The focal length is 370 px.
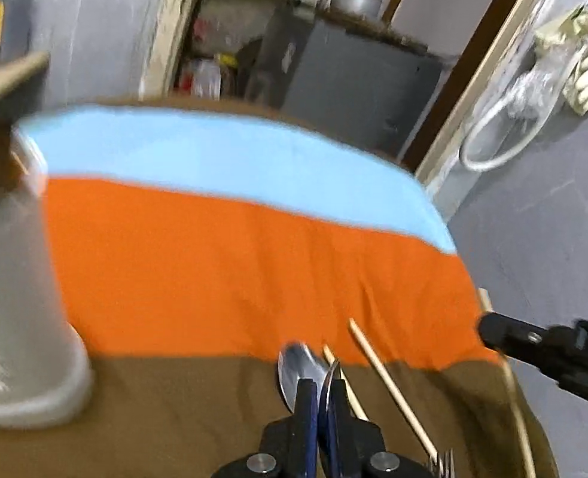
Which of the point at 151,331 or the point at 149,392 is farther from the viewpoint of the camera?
the point at 151,331

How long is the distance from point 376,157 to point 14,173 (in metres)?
0.48

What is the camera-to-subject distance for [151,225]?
25.8cm

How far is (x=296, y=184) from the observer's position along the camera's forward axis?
367 mm

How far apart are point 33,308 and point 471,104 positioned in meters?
0.93

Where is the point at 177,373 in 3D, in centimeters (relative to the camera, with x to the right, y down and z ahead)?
(-6.5, 7.1, 18.6)

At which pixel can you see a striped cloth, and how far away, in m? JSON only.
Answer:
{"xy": [236, 250], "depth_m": 0.271}

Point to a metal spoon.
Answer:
[329,378]

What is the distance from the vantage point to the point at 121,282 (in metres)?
0.22

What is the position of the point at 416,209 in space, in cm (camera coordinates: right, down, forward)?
(14.9, -3.9, 43.6)

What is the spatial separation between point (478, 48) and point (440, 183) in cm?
38.9

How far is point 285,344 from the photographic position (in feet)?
0.73

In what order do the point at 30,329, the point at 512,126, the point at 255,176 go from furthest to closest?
the point at 512,126
the point at 255,176
the point at 30,329

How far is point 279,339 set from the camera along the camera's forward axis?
0.23 m

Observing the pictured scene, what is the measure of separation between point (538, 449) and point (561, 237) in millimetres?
600

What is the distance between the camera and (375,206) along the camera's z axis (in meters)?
0.40

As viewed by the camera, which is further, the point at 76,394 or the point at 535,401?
the point at 535,401

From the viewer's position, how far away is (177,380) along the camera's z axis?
0.596 ft

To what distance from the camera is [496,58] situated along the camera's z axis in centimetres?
70.9

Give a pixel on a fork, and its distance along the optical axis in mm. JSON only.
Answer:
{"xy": [442, 462], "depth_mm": 180}
